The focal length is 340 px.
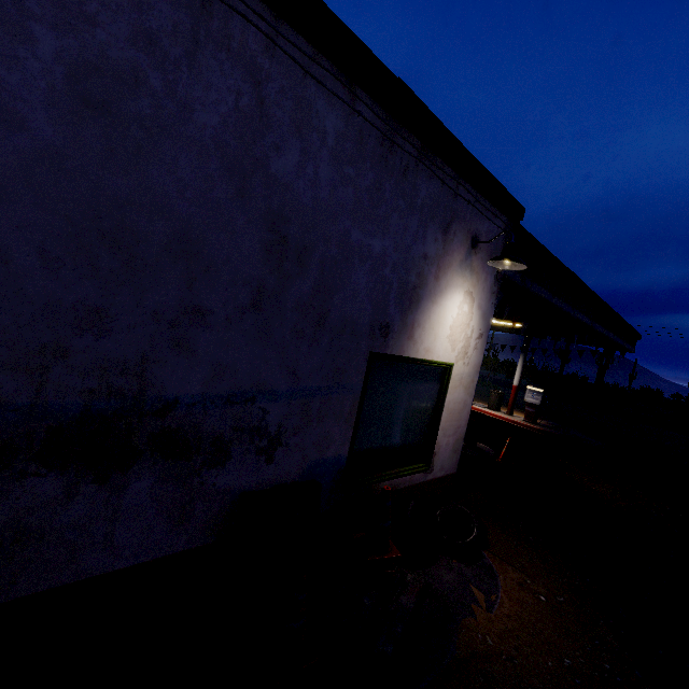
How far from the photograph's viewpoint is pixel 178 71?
2.09m

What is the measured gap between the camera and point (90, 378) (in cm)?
209

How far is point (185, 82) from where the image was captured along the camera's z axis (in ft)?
6.99

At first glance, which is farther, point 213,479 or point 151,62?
point 213,479

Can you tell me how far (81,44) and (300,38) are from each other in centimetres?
148

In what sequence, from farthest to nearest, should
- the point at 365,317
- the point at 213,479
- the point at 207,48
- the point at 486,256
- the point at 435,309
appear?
the point at 486,256 > the point at 435,309 > the point at 365,317 > the point at 213,479 > the point at 207,48

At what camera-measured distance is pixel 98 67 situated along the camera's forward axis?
6.08 feet

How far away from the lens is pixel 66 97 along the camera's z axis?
5.89ft

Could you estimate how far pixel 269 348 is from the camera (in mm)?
2873

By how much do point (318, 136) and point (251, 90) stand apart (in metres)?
0.60

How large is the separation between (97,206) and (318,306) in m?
1.71

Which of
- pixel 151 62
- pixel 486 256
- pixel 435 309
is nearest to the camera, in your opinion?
pixel 151 62

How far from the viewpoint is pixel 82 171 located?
1891mm

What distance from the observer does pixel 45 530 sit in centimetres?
208

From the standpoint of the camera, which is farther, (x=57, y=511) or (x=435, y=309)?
(x=435, y=309)

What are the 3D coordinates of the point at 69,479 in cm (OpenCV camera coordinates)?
(-169, 83, 212)

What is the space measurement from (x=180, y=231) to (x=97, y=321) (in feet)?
2.46

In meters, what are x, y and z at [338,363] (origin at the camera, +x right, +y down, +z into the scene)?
(-0.06, 0.19, 3.42)

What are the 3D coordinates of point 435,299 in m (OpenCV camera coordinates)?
(1.14, -0.56, 4.31)

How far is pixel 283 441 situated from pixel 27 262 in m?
2.19

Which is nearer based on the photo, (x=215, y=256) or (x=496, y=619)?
(x=215, y=256)

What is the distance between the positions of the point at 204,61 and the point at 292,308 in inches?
67.8

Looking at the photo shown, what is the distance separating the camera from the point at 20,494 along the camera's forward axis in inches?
77.7
